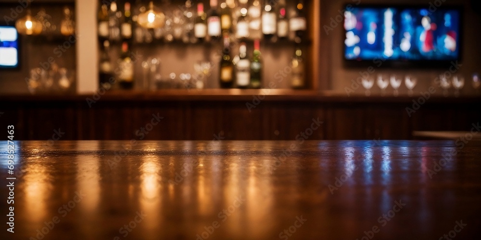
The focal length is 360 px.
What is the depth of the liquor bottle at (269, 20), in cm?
301.2
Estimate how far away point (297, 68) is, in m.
3.152
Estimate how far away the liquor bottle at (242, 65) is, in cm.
304.3
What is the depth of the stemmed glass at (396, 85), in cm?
318.9
